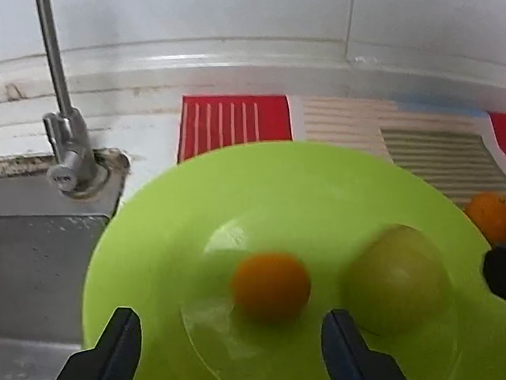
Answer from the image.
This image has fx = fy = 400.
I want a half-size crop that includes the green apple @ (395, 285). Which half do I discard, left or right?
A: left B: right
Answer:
A
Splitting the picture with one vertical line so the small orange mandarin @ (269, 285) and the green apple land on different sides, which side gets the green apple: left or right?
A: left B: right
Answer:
B
